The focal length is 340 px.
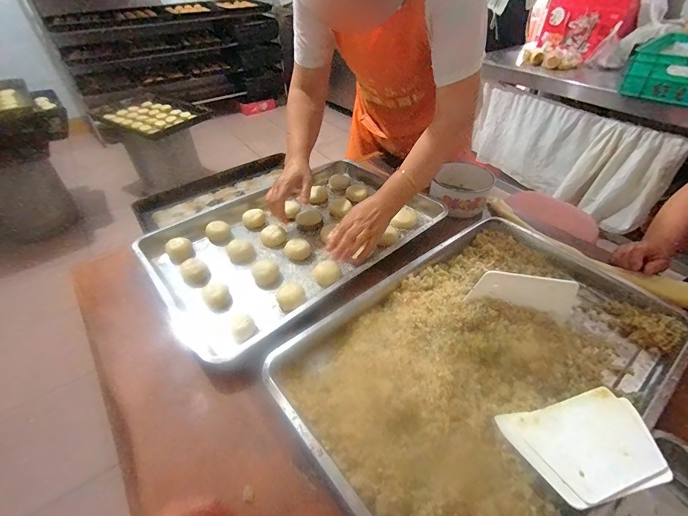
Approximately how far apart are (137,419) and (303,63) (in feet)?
2.657

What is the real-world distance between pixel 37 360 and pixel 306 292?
56.35 inches

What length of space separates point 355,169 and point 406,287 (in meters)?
0.506

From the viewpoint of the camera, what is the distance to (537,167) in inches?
80.64

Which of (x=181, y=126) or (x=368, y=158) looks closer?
(x=368, y=158)

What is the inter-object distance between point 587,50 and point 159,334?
2697 millimetres

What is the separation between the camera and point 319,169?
39.86 inches

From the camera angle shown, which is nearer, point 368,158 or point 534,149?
point 368,158

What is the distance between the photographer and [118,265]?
2.368 feet

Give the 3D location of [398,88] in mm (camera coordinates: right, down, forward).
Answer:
(150, -460, 925)

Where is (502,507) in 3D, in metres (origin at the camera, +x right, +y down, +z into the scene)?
(0.166, 0.261, 0.355)

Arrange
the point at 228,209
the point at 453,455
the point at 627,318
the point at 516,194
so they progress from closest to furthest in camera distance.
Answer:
the point at 453,455 < the point at 627,318 < the point at 228,209 < the point at 516,194

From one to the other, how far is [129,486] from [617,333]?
0.772m

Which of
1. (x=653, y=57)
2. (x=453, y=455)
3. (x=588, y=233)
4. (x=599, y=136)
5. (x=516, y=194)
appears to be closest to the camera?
(x=453, y=455)

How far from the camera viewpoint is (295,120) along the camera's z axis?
2.682ft

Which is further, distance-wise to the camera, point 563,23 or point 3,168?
point 563,23

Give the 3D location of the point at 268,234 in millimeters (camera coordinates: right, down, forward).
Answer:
(-169, -52, 765)

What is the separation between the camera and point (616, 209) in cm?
173.2

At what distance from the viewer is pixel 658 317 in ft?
1.862

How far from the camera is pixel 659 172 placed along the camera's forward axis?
1.545m

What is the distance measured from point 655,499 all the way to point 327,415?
1.293 ft

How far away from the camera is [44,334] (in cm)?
145.9

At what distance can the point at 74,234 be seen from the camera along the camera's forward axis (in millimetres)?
1929
